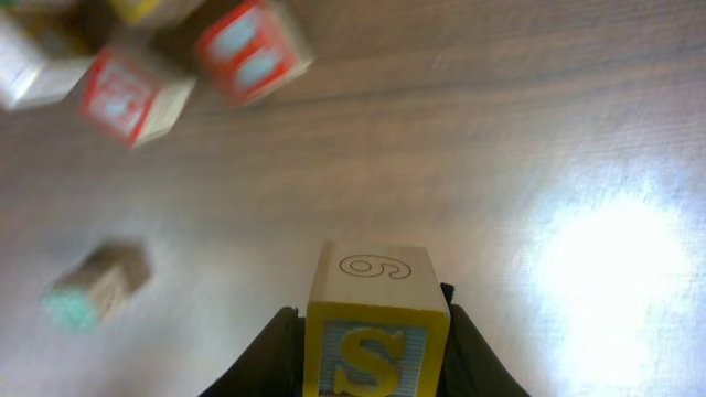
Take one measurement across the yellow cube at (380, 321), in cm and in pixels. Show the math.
Actual size ≈ 2.9 cm
Opposite edges: (307, 319), (449, 324)
Size in pixels = √((449 - 307)² + (324 - 319)²) = 142 px
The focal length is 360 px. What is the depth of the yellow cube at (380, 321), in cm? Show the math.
Distance = focal length × actual size / size in pixels = 360 × 2.9 / 142 = 7.4 cm
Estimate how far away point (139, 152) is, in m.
0.203
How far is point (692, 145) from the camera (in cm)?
15.9
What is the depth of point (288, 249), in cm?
21.6
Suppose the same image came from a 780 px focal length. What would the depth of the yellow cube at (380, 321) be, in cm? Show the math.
Distance = focal length × actual size / size in pixels = 780 × 2.9 / 142 = 15.9 cm
